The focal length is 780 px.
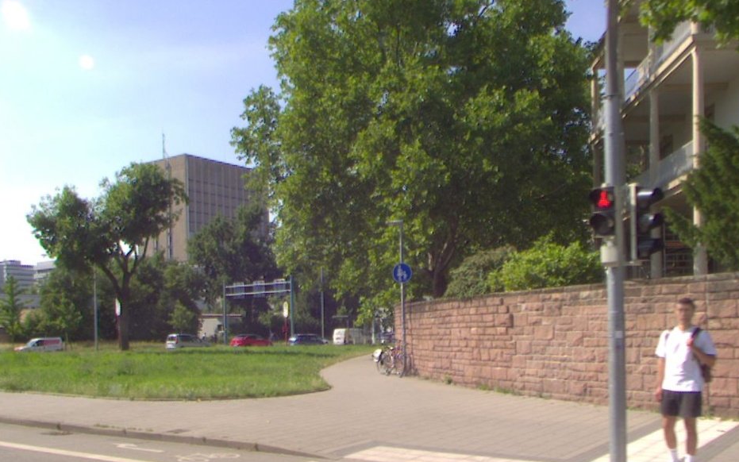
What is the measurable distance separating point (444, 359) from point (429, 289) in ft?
77.1

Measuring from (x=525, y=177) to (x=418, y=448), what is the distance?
21.2 meters

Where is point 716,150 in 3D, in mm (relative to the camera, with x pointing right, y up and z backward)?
(5010, 1087, -11618)

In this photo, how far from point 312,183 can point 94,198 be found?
19.2m

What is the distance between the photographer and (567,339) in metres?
15.8

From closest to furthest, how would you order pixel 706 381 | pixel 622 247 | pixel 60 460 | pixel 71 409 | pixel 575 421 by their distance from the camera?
1. pixel 706 381
2. pixel 622 247
3. pixel 60 460
4. pixel 575 421
5. pixel 71 409

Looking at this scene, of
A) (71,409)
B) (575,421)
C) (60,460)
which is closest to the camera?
(60,460)

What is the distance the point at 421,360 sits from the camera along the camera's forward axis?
910 inches

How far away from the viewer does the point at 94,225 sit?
4410cm

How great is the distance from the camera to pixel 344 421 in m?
13.2

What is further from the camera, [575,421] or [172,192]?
[172,192]

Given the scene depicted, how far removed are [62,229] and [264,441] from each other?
1475 inches

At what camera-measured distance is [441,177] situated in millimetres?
27383

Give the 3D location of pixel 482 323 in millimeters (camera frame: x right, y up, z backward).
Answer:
(2713, -2151, -18735)

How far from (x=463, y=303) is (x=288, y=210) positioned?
13503 mm

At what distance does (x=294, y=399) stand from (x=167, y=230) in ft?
106

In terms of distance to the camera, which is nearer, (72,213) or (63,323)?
(72,213)

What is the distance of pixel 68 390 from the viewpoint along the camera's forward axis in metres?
19.2

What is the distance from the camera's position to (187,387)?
63.8 feet

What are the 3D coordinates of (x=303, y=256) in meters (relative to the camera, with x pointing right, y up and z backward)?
(-2.76, -1.01, -32.36)

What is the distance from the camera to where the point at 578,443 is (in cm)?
1083

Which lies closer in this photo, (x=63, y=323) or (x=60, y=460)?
(x=60, y=460)

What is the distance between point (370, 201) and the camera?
31505 mm
